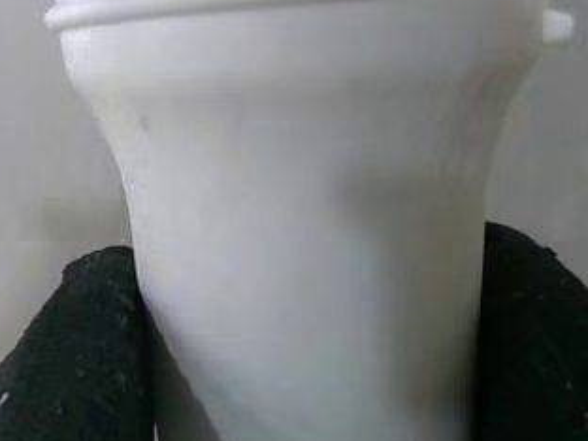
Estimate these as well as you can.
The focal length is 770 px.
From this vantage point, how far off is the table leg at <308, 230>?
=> 68 mm.
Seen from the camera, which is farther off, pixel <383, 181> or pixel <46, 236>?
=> Pixel <46, 236>.
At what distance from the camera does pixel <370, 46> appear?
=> 61 mm.
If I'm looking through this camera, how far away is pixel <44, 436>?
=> 62 mm.
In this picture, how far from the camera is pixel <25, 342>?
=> 73 mm.
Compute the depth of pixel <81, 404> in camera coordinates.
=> 66 mm.
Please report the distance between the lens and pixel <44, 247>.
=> 126 mm.
